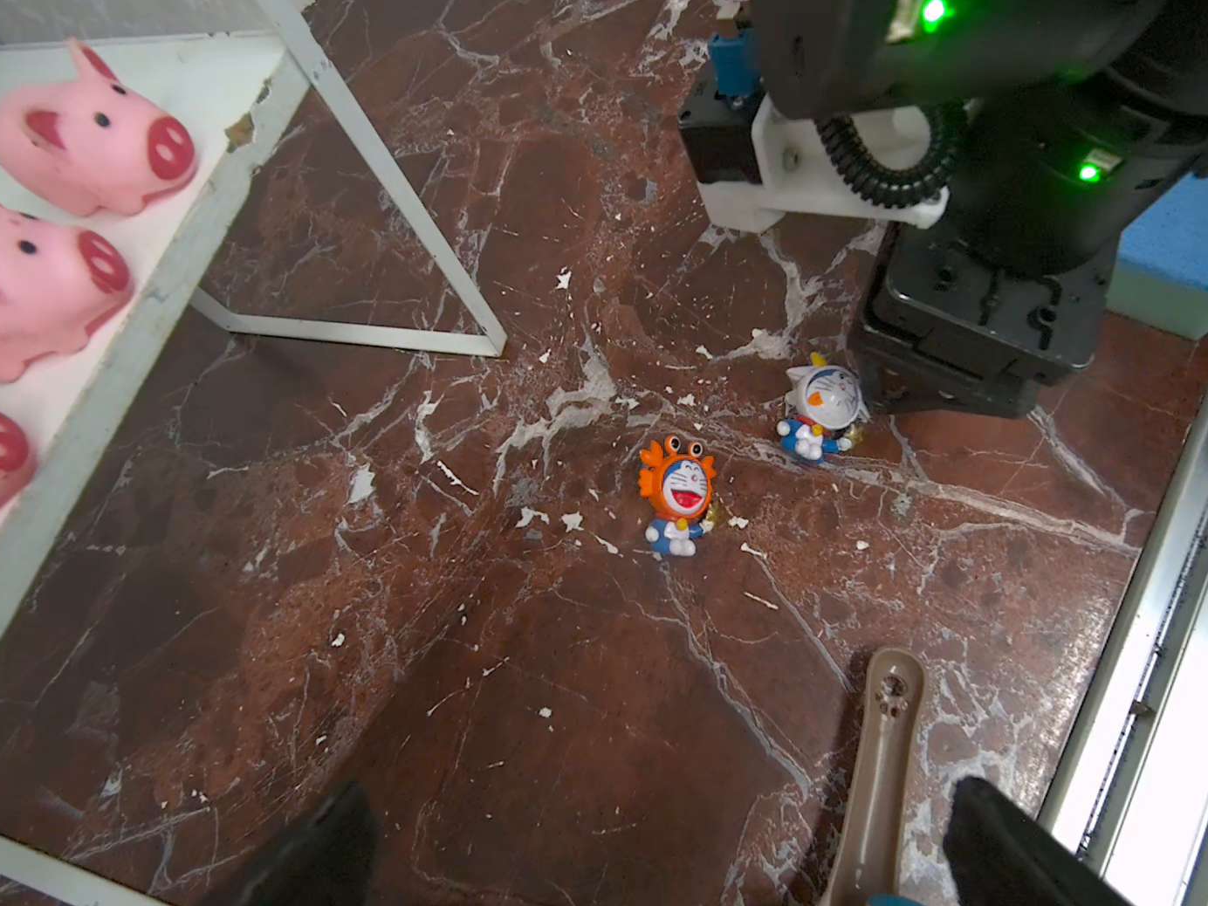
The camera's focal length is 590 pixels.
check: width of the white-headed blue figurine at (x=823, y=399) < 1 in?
no
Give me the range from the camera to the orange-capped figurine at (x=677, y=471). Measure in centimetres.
approximately 26 cm
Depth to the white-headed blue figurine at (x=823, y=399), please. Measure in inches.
approximately 11 in
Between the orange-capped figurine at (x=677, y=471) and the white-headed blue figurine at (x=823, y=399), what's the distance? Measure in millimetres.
approximately 83 mm
